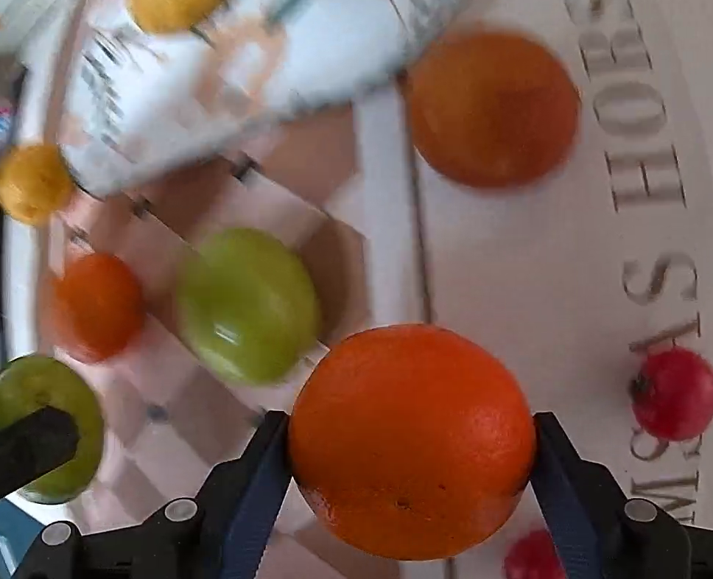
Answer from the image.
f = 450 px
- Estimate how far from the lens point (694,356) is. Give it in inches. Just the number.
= 4.6
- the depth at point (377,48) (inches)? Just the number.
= 6.9
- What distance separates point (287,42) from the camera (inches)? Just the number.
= 7.8
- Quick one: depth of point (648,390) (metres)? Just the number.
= 0.120
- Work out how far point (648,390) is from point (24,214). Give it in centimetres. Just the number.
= 37.2
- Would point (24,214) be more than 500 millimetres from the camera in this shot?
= Nope
